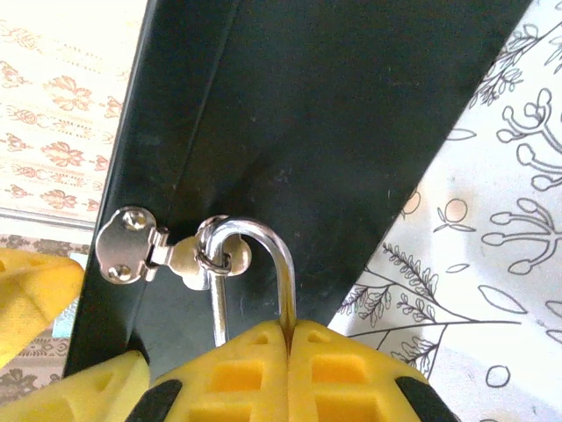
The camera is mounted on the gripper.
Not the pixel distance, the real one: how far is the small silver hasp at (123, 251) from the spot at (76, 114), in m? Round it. 0.58 meters
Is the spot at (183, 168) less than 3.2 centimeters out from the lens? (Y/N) N
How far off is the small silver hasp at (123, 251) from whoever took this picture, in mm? 81 millimeters
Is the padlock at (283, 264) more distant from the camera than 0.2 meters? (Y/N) N
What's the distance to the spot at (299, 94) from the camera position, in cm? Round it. 8 centimeters
